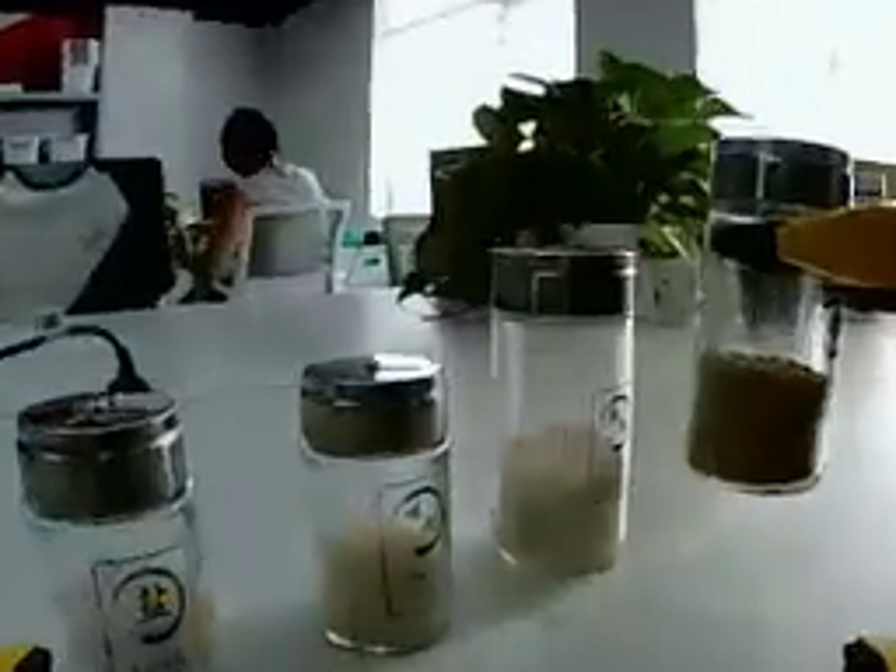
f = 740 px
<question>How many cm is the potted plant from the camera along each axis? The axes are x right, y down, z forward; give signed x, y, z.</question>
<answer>(16.4, -22.3, 91.4)</answer>
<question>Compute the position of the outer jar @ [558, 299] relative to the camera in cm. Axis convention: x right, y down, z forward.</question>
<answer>(3.6, -1.2, 25.6)</answer>
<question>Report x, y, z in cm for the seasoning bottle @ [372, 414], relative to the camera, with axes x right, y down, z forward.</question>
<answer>(-2.3, 2.2, 20.4)</answer>
